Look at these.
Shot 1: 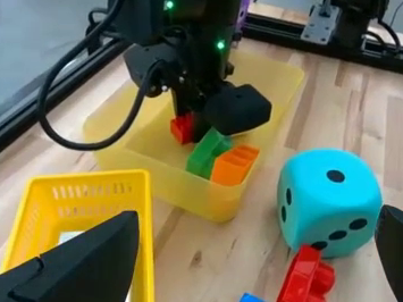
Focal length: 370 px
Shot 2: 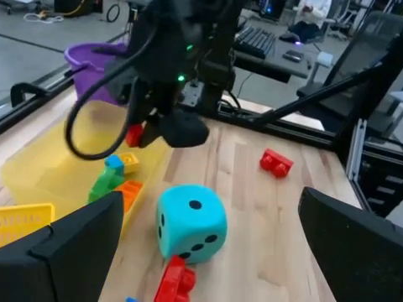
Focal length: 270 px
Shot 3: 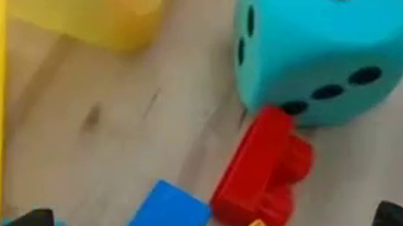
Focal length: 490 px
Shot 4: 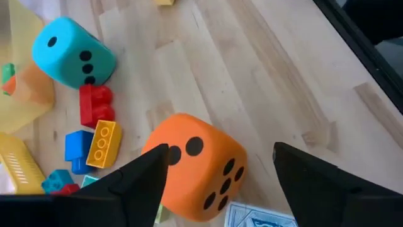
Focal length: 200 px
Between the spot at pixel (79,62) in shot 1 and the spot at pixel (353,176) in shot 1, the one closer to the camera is the spot at pixel (353,176) in shot 1.
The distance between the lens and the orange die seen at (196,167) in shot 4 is 165 millimetres.
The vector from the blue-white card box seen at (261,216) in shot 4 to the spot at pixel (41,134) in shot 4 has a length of 382 millimetres.
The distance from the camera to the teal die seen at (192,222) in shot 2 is 332 millimetres.
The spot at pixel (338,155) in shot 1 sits 354 millimetres from the camera.
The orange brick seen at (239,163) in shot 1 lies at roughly 377 millimetres from the camera.
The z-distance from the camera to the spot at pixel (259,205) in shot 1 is 408 millimetres.
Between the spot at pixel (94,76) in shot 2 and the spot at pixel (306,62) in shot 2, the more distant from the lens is the spot at pixel (306,62) in shot 2.
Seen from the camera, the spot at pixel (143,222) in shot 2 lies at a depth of 410 millimetres.
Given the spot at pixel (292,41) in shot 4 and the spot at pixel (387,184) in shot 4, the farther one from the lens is the spot at pixel (292,41) in shot 4.
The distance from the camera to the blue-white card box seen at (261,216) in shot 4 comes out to 209 millimetres.
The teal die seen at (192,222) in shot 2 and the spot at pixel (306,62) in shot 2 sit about 1064 millimetres from each other.
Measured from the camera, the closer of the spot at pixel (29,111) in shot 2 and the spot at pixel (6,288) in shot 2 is the spot at pixel (6,288) in shot 2.
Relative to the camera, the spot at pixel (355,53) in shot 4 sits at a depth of 239 millimetres.
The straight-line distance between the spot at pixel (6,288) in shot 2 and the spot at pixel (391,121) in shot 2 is 2187 millimetres.
